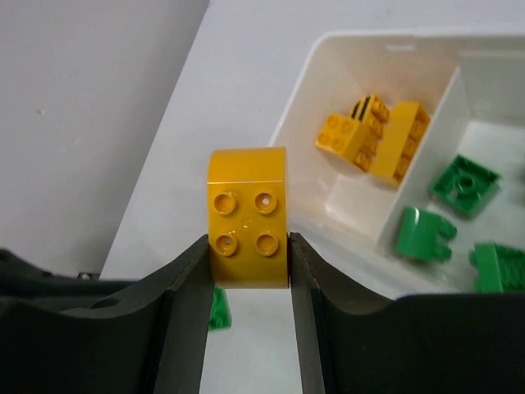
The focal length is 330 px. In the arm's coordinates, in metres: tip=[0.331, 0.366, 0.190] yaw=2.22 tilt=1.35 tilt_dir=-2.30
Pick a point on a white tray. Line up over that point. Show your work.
White tray: pixel (467, 80)
Spot straight below the gripper: (252, 241)
Error right in the picture ≈ 0.095 m
Error up in the picture ≈ 0.111 m
Picture right, in the arm's axes = (cos(yaw), sin(yaw)) = (cos(2.22), sin(2.22)) = (-0.605, 0.797)
Picture up, in the arm's axes = (-sin(yaw), cos(yaw)) = (-0.797, -0.605)
Move = error right · picture right + error up · picture up = 0.095 · (-0.605, 0.797) + 0.111 · (-0.797, -0.605) = (-0.146, 0.009) m
Goal = tip + move = (0.331, 0.366) + (-0.146, 0.009) = (0.185, 0.375) m
Distance to move = √((-0.146)² + 0.009²) = 0.146 m
Lined up already (within 0.02 m)? 0.146 ≥ 0.02, so no
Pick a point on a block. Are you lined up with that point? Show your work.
Block: pixel (247, 178)
Spot straight below the gripper: (252, 241)
Error right in the picture ≈ 0.019 m
Error up in the picture ≈ 0.017 m
Picture right, in the arm's axes = (cos(yaw), sin(yaw)) = (cos(2.22), sin(2.22)) = (-0.605, 0.797)
Picture up, in the arm's axes = (-sin(yaw), cos(yaw)) = (-0.797, -0.605)
Move = error right · picture right + error up · picture up = 0.019 · (-0.605, 0.797) + 0.017 · (-0.797, -0.605) = (-0.025, 0.005) m
Goal = tip + move = (0.331, 0.366) + (-0.025, 0.005) = (0.306, 0.371) m
Distance to move = √((-0.025)² + 0.005²) = 0.025 m
Lined up (within 0.02 m)? 0.025 ≥ 0.02, so no
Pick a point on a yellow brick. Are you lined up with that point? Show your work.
Yellow brick: pixel (404, 133)
Spot straight below the gripper: (252, 241)
Error right in the picture ≈ 0.045 m
Error up in the picture ≈ 0.103 m
Picture right, in the arm's axes = (cos(yaw), sin(yaw)) = (cos(2.22), sin(2.22)) = (-0.605, 0.797)
Picture up, in the arm's axes = (-sin(yaw), cos(yaw)) = (-0.797, -0.605)
Move = error right · picture right + error up · picture up = 0.045 · (-0.605, 0.797) + 0.103 · (-0.797, -0.605) = (-0.109, -0.026) m
Goal = tip + move = (0.331, 0.366) + (-0.109, -0.026) = (0.222, 0.340) m
Distance to move = √((-0.109)² + (-0.026)²) = 0.112 m
Lined up (within 0.02 m)? 0.112 ≥ 0.02, so no
